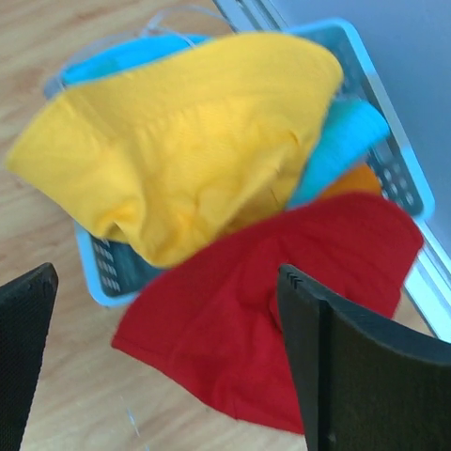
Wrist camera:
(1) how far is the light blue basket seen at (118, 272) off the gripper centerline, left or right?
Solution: 5.5 cm to the left, more or less.
